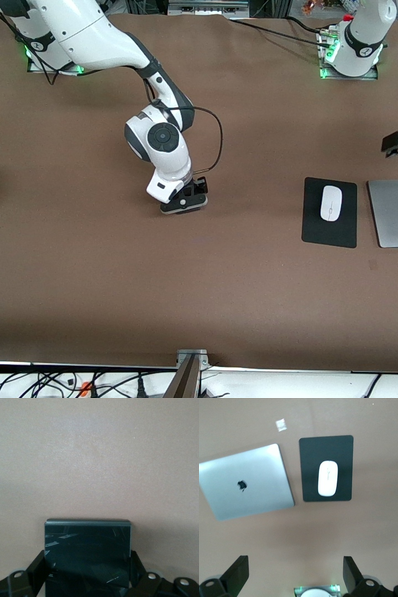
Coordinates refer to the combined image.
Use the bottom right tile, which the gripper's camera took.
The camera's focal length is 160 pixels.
How far does the camera sit from the mouse at x=328, y=478?
510 millimeters
What is the Euclidean distance between the mouse at x=328, y=478 and the spot at pixel x=262, y=520?
284 millimeters
How far away from the viewer does the spot at pixel x=218, y=407 sit?
484 millimeters
For this image, is the spot at pixel x=311, y=410 less than 700 millimeters away from the camera?
Yes
